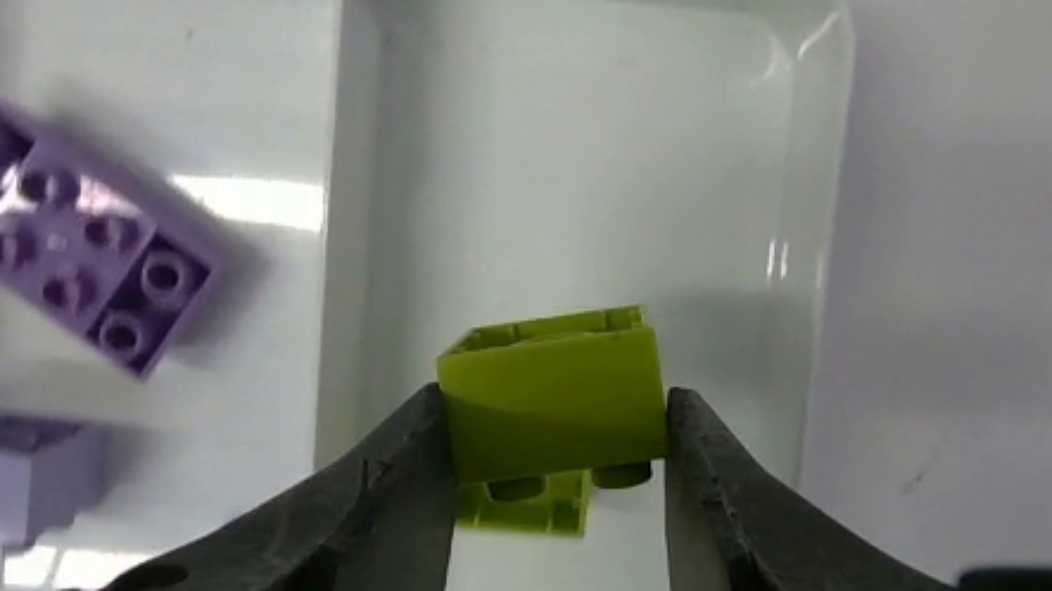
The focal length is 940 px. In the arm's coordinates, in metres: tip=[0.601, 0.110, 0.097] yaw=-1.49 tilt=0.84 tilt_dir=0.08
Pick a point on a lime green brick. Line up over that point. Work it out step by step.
Lime green brick: at (554, 366)
Spot straight below the gripper: (559, 410)
Gap right in the image ~ 0.000 m
Gap up in the image ~ 0.009 m
Image right, in the arm's axes = (cos(yaw), sin(yaw)) = (cos(-1.49), sin(-1.49)) = (0.081, -0.997)
Image up, in the arm's axes = (-sin(yaw), cos(yaw)) = (0.997, 0.081)
Move = gap right * image right + gap up * image up = 0.000 * (0.081, -0.997) + 0.009 * (0.997, 0.081) = (0.009, 0.001) m
Goal = tip + move = (0.601, 0.110) + (0.009, 0.001) = (0.610, 0.111) m
Distance to move = sqrt(0.009**2 + 0.001**2) = 0.009 m
Already lined up (within 0.02 m)? 0.009 < 0.02, so yes
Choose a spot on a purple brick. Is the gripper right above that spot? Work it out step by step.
Purple brick: at (65, 233)
Spot straight below the gripper: (559, 410)
Gap right in the image ~ -0.108 m
Gap up in the image ~ 0.029 m
Image right, in the arm's axes = (cos(yaw), sin(yaw)) = (cos(-1.49), sin(-1.49)) = (0.081, -0.997)
Image up, in the arm's axes = (-sin(yaw), cos(yaw)) = (0.997, 0.081)
Move = gap right * image right + gap up * image up = -0.108 * (0.081, -0.997) + 0.029 * (0.997, 0.081) = (0.020, 0.110) m
Goal = tip + move = (0.601, 0.110) + (0.020, 0.110) = (0.621, 0.220) m
Distance to move = sqrt(0.020**2 + 0.110**2) = 0.112 m
Lined up (within 0.02 m)? 0.112 >= 0.02, so no
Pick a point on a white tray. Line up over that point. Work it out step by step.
White tray: at (825, 86)
Spot straight below the gripper: (559, 410)
Gap right in the image ~ 0.053 m
Gap up in the image ~ 0.060 m
Image right, in the arm's axes = (cos(yaw), sin(yaw)) = (cos(-1.49), sin(-1.49)) = (0.081, -0.997)
Image up, in the arm's axes = (-sin(yaw), cos(yaw)) = (0.997, 0.081)
Move = gap right * image right + gap up * image up = 0.053 * (0.081, -0.997) + 0.060 * (0.997, 0.081) = (0.064, -0.048) m
Goal = tip + move = (0.601, 0.110) + (0.064, -0.048) = (0.665, 0.062) m
Distance to move = sqrt(0.064**2 + (-0.048)**2) = 0.080 m
Already lined up (within 0.02 m)? 0.080 >= 0.02, so no
